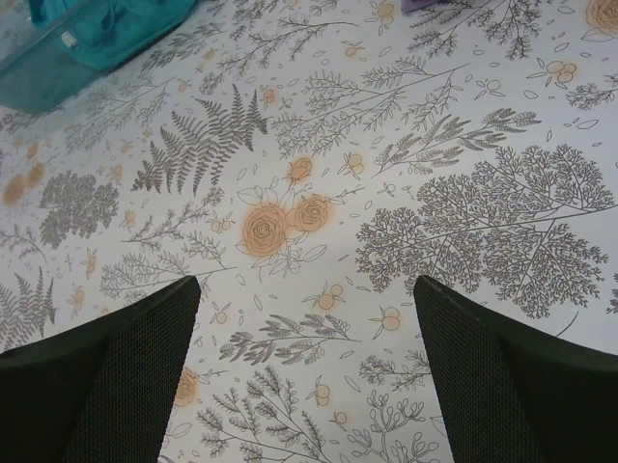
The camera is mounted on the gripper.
1. How far must I push the gripper forward so the fingertips line up with the teal t-shirt at [126, 24]? Report lengths in centimetres.
34.1
2. How far should the hand move laterally to line up with the teal t-shirt at [126, 24]? Report lengths in centimetres. Use signs: + is right.
-19.3
3. Compared with the jaws, is the translucent tub at [49, 82] on the left or the right?
left
4. How deep is the translucent tub at [49, 82] relative to the fingertips, in the gripper's pointing direction? Report lengths in centimetres.
31.8
